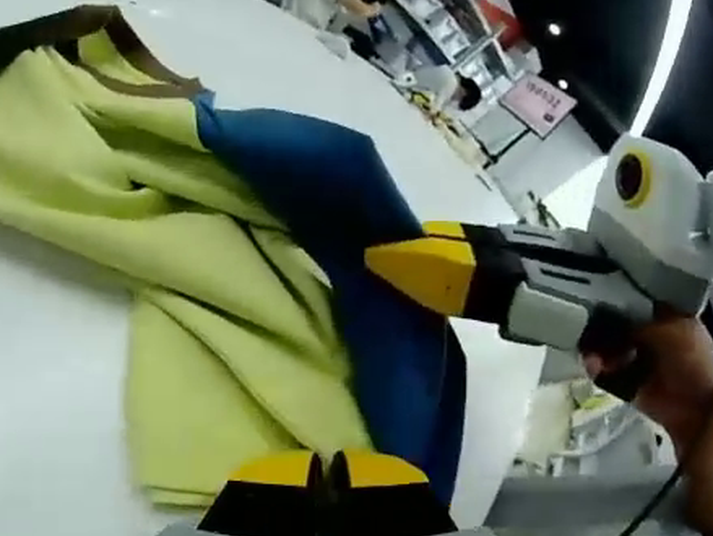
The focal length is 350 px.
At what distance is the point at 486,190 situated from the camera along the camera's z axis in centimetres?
118.5

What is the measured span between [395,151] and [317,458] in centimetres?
46.7

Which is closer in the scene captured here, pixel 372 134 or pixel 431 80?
pixel 372 134

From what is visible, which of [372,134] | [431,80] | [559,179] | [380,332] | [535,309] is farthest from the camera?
[559,179]

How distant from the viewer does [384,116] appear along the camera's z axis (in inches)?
24.59

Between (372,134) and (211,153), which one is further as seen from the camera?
(372,134)

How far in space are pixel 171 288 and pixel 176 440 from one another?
2.11 inches

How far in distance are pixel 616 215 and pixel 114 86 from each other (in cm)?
28.6

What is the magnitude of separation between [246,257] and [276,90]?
0.273 m

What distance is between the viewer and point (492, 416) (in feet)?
0.829

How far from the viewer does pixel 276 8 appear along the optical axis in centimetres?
79.3

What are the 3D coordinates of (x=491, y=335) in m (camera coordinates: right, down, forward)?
(0.148, 0.070, 0.351)

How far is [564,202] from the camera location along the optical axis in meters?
4.594

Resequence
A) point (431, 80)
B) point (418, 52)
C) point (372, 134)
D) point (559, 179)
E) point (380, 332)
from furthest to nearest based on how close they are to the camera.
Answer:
point (559, 179), point (418, 52), point (431, 80), point (372, 134), point (380, 332)

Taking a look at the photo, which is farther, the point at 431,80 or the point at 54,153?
the point at 431,80

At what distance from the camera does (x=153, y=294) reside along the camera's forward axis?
0.107m

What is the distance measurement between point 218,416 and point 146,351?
3.3 centimetres

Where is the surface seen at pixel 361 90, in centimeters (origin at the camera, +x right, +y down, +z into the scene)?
(1.7, -37.8, 66.3)

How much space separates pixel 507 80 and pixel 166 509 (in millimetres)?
5186

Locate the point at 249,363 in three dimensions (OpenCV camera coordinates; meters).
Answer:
(-0.038, 0.034, 0.116)

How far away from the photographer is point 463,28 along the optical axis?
10.037ft

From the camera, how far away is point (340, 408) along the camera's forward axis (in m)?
0.133

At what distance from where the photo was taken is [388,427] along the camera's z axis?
130 mm
